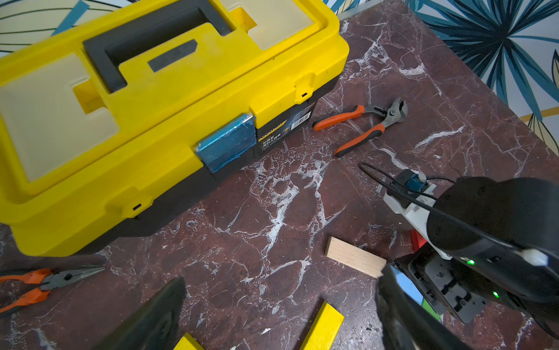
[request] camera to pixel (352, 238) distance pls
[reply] 32.2cm
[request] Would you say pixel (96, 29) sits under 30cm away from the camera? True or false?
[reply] true
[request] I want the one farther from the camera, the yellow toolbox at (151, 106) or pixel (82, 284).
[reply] pixel (82, 284)
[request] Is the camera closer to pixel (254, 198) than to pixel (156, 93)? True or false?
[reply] false
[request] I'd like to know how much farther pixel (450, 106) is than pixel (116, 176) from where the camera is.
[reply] 26.0cm
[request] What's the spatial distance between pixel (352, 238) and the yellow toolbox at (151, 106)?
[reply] 31.6cm
